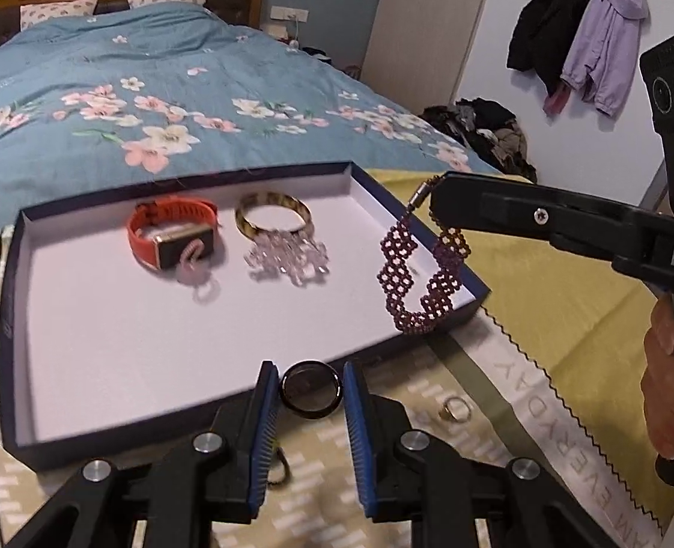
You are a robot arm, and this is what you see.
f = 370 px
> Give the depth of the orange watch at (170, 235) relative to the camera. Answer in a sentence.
The orange watch at (170, 235) sits about 216 mm away.
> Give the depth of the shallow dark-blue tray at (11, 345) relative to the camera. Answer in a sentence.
The shallow dark-blue tray at (11, 345) sits about 132 mm away.
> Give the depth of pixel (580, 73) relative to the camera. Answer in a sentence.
Pixel (580, 73) sits about 1088 mm away.
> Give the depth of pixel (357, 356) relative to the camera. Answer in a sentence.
Pixel (357, 356) sits about 185 mm away.
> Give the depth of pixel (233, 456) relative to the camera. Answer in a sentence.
Pixel (233, 456) sits about 74 mm away.
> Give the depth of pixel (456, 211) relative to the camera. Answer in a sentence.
Pixel (456, 211) sits about 126 mm away.
